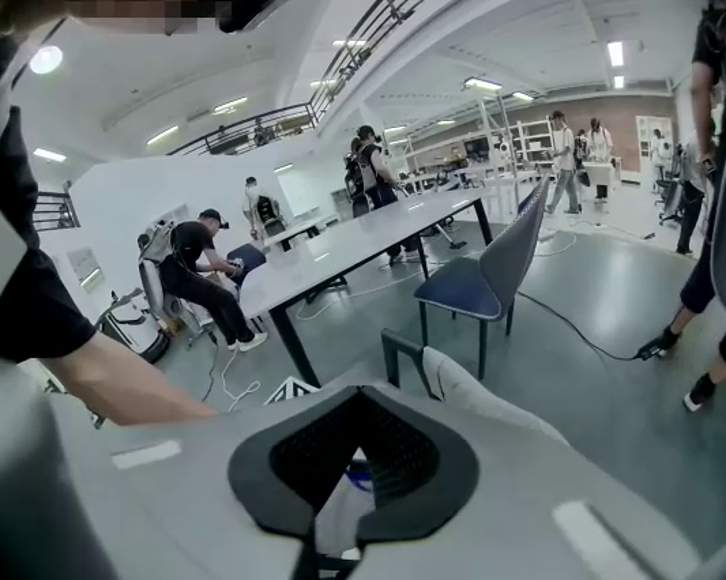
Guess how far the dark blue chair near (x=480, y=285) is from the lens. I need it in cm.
74.7 cm
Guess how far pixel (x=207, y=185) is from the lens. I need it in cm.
276.2 cm
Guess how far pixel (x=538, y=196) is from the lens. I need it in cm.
35.7 cm
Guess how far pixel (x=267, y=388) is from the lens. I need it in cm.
119.8 cm
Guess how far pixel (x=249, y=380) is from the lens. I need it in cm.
130.9 cm
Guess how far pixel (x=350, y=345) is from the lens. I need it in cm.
131.3 cm
